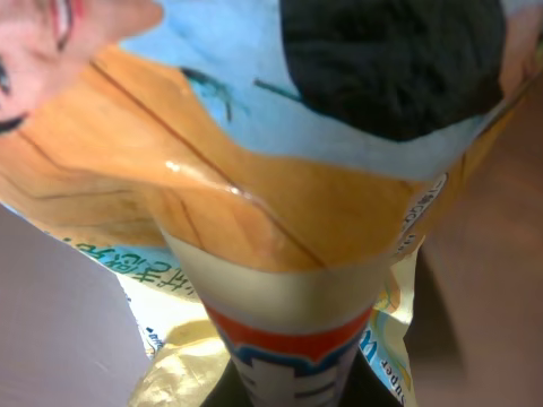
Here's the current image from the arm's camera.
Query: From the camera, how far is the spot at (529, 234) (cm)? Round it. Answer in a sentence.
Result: The distance from the camera to the spot at (529, 234) is 14 cm.
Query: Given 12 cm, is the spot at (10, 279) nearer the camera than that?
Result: No.
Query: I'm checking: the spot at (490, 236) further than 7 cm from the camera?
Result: Yes.
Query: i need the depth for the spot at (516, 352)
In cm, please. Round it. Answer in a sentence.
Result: The range from the camera to the spot at (516, 352) is 15 cm.
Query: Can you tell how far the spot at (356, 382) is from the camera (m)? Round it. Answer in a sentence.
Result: The spot at (356, 382) appears at a camera distance of 0.06 m.
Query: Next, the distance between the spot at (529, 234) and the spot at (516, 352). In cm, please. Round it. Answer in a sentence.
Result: As the crow flies, the spot at (529, 234) to the spot at (516, 352) is 6 cm.
